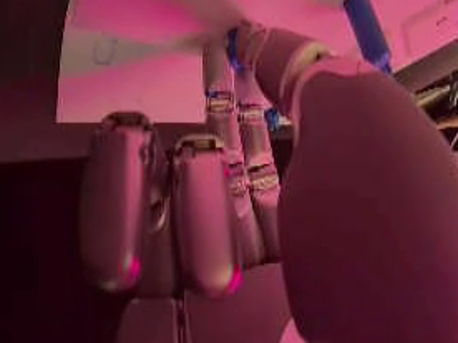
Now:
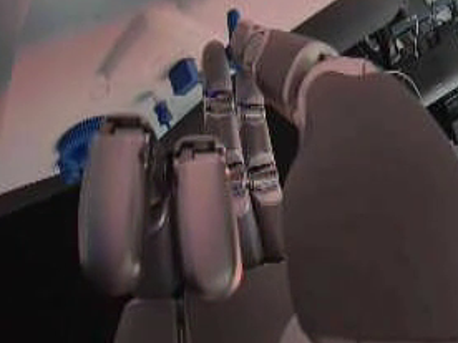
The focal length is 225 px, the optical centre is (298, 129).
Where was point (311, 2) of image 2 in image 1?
[451, 35]
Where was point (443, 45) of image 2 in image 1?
out of view
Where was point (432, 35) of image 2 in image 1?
out of view
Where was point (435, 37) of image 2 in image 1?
out of view
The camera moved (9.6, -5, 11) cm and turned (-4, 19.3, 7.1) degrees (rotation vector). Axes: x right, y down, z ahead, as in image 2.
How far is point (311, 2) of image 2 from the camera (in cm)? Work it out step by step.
In image 1: (451, 35)
Lens distortion: too large to triangulate
Depth ~ 21.8 cm
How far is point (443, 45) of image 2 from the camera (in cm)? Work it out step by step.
In image 1: out of view, so can't triangulate
Depth ~ 124.0 cm
